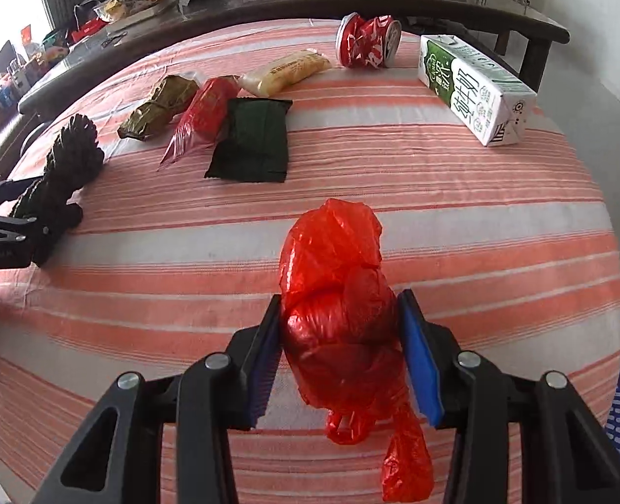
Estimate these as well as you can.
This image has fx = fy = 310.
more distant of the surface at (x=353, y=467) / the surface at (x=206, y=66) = surface at (x=206, y=66)
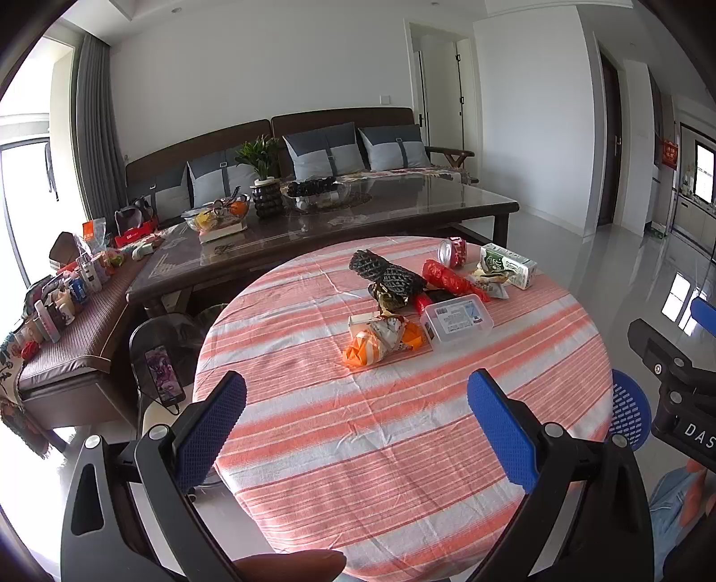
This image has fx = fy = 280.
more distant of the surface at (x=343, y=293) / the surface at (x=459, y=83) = surface at (x=459, y=83)
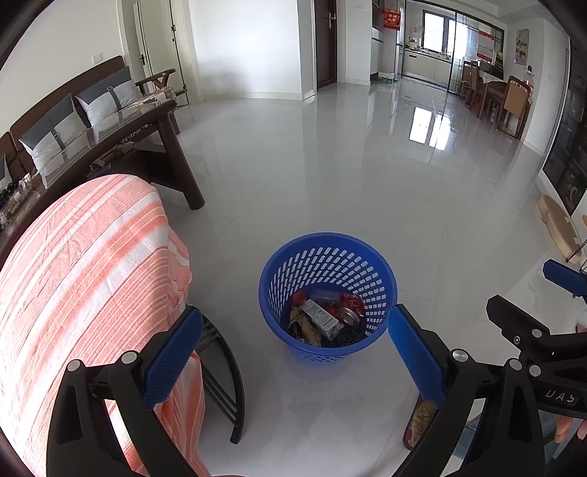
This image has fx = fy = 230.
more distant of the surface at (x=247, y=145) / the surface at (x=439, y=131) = surface at (x=439, y=131)
